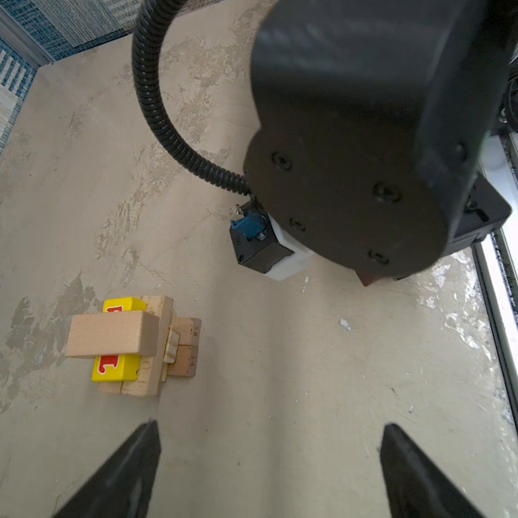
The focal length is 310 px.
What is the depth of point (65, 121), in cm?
53.5
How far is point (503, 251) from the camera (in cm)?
25.5
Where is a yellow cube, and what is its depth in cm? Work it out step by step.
Location: (112, 367)
Opposite edges: (94, 368), (139, 367)
Apparent size = √((139 − 94)² + (368 − 367)²) = 45 px
Real size ≈ 3.4 cm
Depth = focal length × real size ÷ apparent size = 310 × 3.4 ÷ 45 = 23.4 cm
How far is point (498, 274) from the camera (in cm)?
24.8
